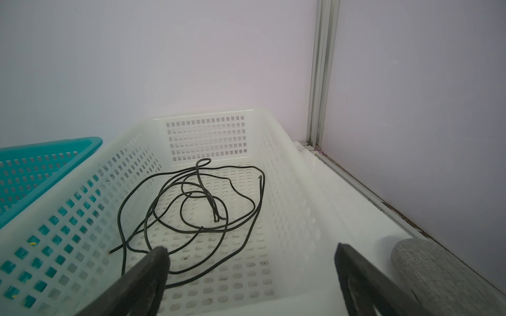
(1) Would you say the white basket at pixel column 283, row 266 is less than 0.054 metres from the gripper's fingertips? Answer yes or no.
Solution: No.
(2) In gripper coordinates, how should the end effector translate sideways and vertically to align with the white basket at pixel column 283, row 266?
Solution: Right by 0.038 metres, down by 0.103 metres.
